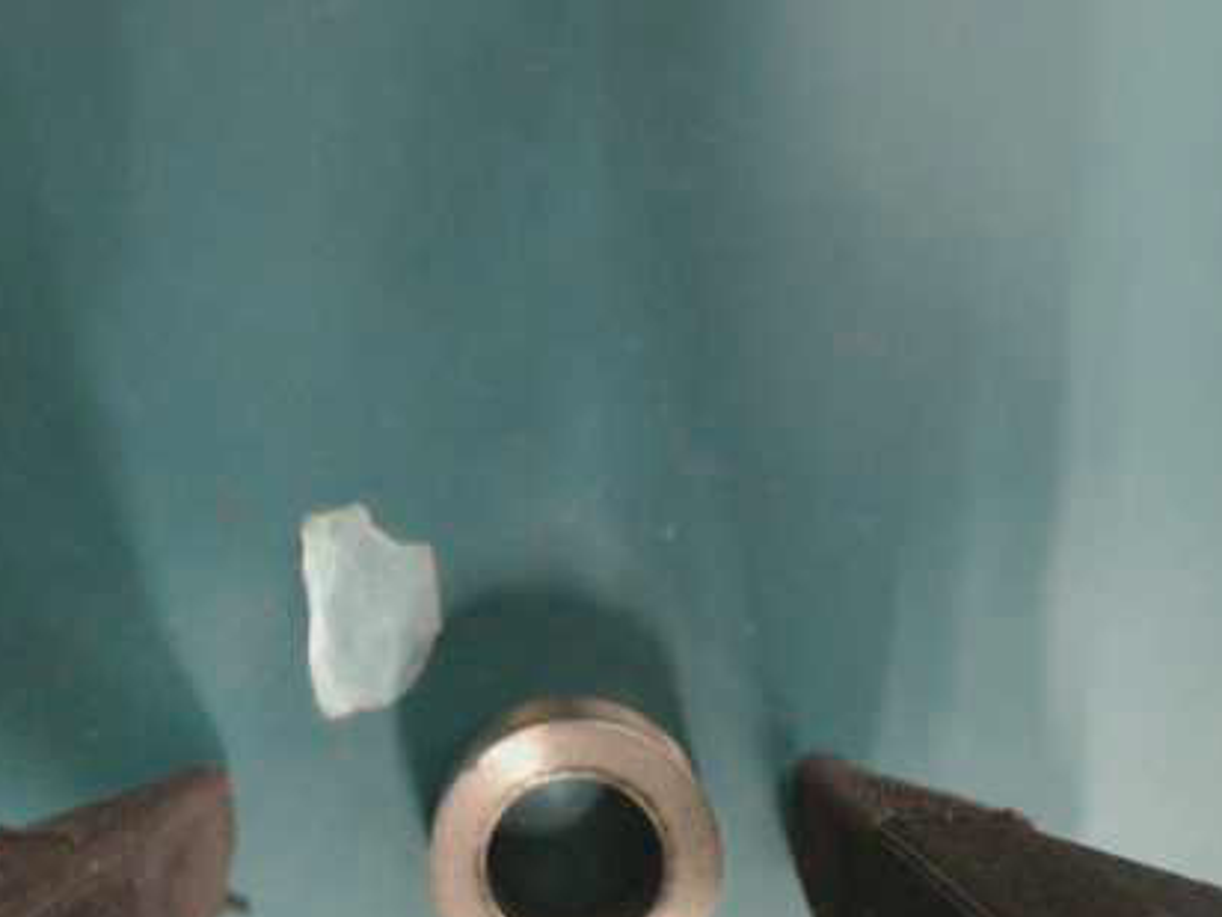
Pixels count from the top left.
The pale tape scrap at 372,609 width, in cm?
Something like 1.0cm.
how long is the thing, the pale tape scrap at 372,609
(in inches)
Looks like 0.6in.
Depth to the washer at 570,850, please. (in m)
About 0.151m from the camera.
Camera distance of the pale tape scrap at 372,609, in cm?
Its depth is about 14.4cm.
